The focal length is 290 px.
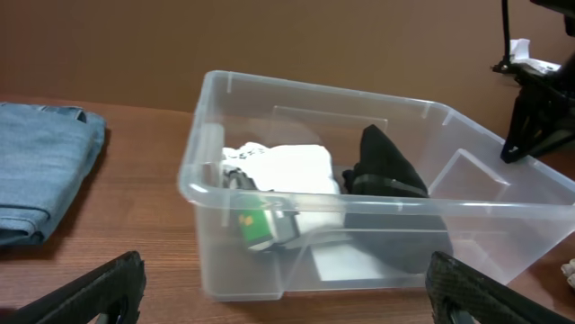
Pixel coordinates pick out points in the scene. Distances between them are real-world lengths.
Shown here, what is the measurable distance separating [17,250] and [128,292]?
10.68 inches

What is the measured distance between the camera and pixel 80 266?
0.859 feet

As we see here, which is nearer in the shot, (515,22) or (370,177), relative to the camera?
(370,177)

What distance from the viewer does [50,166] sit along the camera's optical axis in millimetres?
312

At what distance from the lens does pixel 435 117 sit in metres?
0.446

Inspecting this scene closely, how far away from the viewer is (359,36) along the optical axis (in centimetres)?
54.9

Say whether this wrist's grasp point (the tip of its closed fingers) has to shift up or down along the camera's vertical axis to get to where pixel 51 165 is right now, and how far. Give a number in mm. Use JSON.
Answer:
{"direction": "up", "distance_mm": 31}

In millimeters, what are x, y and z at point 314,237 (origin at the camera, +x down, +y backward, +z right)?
(54, -215, 19)

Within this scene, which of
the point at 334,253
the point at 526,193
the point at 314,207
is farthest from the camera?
the point at 526,193

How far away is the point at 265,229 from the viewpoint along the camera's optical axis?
199 millimetres

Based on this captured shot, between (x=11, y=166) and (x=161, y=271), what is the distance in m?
0.191

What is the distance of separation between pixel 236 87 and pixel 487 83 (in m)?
0.600

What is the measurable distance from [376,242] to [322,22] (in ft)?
1.413

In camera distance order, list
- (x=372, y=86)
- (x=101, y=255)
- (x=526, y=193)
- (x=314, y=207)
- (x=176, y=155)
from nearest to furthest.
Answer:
(x=314, y=207)
(x=101, y=255)
(x=526, y=193)
(x=176, y=155)
(x=372, y=86)

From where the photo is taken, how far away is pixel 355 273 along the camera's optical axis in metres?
0.262

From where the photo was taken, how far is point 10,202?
258 millimetres

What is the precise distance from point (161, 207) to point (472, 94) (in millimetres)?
693

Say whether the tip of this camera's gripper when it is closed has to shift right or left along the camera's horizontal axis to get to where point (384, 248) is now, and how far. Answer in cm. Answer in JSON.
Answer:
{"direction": "right", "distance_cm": 8.0}

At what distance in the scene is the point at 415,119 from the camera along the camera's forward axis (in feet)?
1.462

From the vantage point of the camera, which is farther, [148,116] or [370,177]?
[148,116]

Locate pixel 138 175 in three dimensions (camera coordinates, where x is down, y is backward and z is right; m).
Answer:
(0.017, -0.385, -0.199)

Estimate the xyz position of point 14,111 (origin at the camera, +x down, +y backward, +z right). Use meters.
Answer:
(-0.064, -0.355, -0.337)

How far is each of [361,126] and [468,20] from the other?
35.4cm

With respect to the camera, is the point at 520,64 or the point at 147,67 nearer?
the point at 520,64

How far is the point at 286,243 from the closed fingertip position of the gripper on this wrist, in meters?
0.120

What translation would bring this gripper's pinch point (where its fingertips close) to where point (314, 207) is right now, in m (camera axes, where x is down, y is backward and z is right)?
(-0.006, -0.087, 0.017)

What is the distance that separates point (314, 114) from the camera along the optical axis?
16.07 inches
